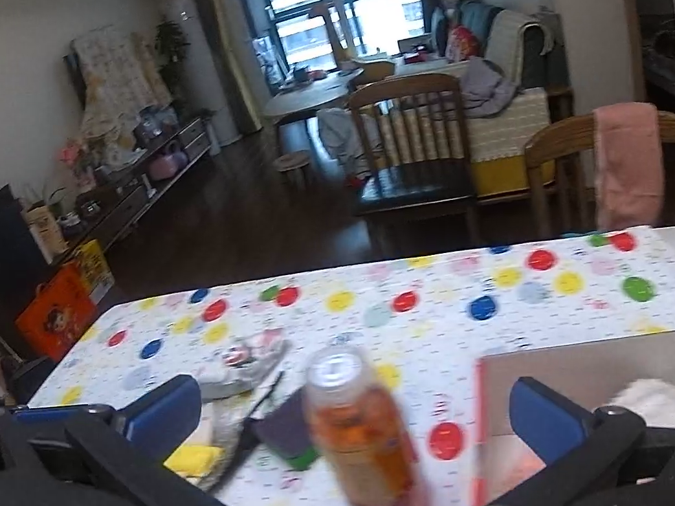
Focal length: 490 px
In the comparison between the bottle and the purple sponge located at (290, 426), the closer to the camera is the bottle.
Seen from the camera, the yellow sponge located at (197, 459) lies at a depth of 42.1 centimetres.
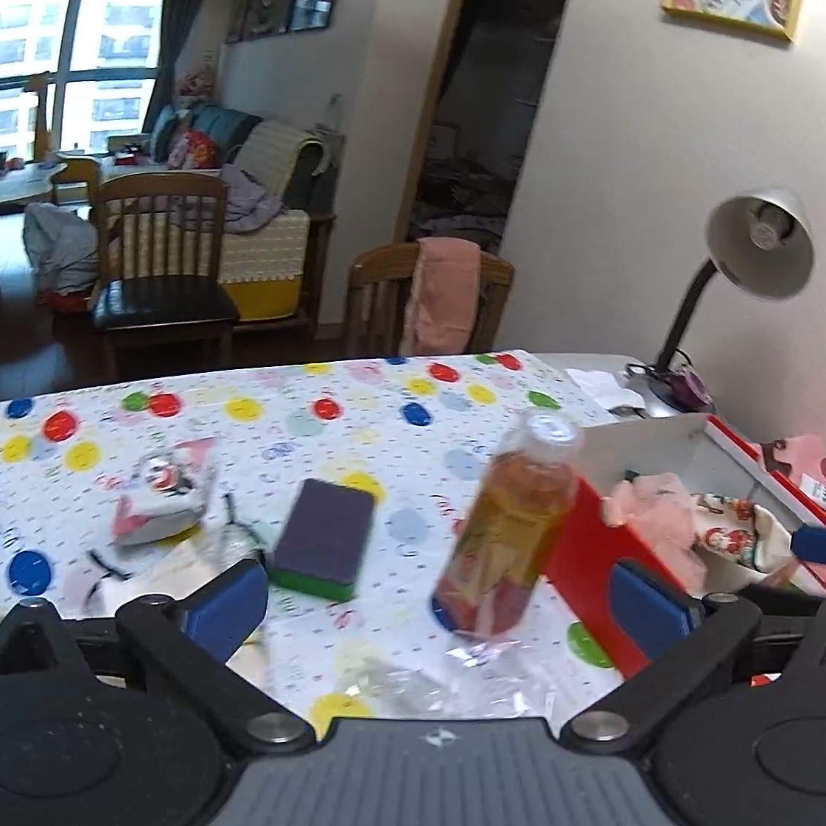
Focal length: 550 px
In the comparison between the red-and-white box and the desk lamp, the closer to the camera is the red-and-white box.
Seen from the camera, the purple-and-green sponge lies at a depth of 41.8 centimetres.
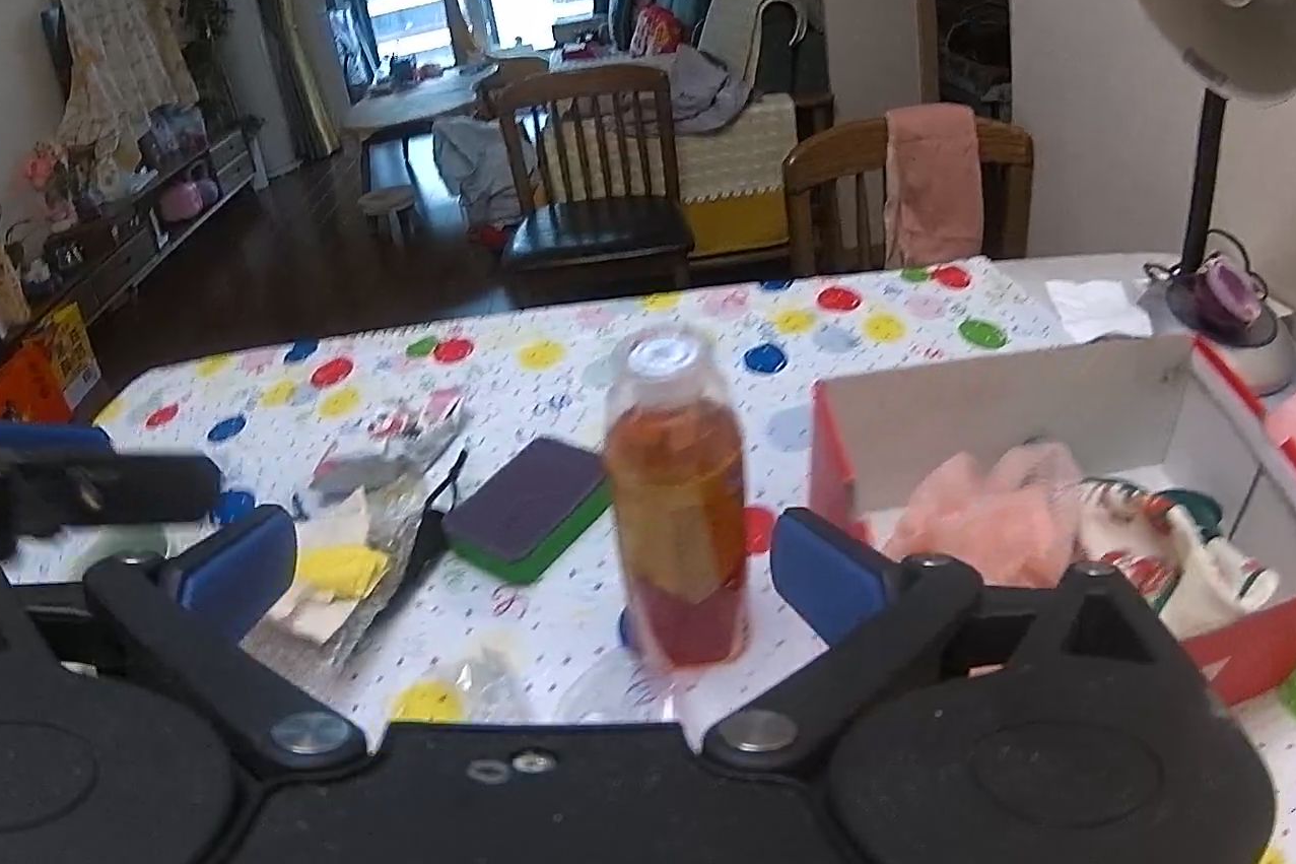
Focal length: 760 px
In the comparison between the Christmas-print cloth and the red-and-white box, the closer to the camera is the Christmas-print cloth.
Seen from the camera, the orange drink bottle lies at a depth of 30.7 centimetres.
